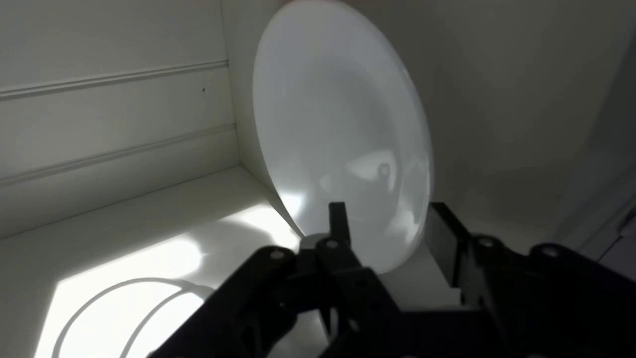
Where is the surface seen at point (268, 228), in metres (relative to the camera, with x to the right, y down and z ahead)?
(-0.045, 0.041, 0.313)

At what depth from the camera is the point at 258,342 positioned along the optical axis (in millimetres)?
100

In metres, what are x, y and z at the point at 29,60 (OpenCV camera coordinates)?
(-0.209, -0.086, 0.262)

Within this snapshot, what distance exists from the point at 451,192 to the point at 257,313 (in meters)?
0.114

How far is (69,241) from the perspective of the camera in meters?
0.294

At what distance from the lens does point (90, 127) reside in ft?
0.994

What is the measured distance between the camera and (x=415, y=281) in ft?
0.731

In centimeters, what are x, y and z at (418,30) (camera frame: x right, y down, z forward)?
(4.3, -6.6, 16.0)

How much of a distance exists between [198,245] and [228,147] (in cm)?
13.0

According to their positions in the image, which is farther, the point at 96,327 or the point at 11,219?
the point at 11,219

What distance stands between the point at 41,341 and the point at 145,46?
0.740ft

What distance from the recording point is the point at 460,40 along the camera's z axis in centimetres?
14.6

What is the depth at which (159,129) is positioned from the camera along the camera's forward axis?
338 mm

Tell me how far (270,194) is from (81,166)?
164 mm

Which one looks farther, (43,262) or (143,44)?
(143,44)

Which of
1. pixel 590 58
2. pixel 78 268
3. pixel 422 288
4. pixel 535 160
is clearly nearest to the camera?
pixel 590 58

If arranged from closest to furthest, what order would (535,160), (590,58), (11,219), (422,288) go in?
(590,58) → (535,160) → (422,288) → (11,219)

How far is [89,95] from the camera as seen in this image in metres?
0.293

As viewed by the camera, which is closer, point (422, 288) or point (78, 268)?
point (422, 288)

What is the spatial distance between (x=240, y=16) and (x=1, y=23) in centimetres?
16.0

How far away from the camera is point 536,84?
5.06 inches

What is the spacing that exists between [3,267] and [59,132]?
0.108 metres

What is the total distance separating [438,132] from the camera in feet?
0.553
